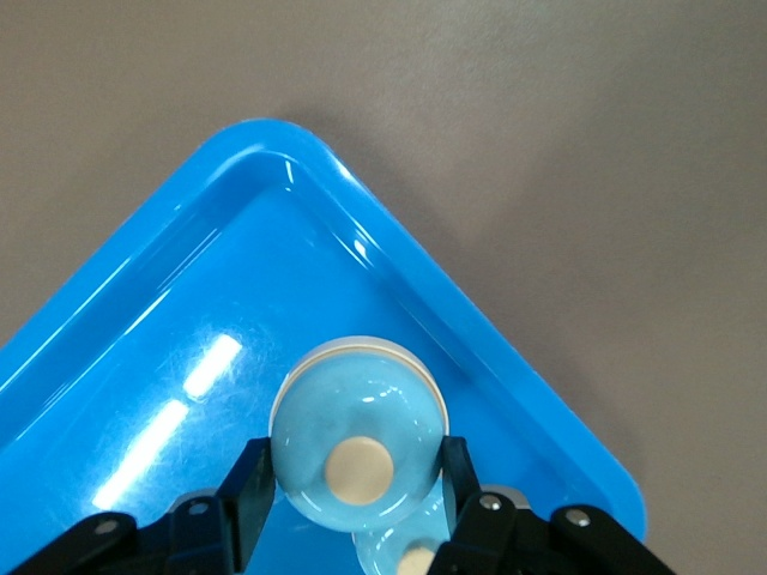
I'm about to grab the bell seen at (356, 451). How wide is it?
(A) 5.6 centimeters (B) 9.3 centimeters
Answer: (A) 5.6 centimeters
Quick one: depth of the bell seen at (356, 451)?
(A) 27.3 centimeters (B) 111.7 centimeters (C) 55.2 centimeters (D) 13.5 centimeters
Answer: (D) 13.5 centimeters
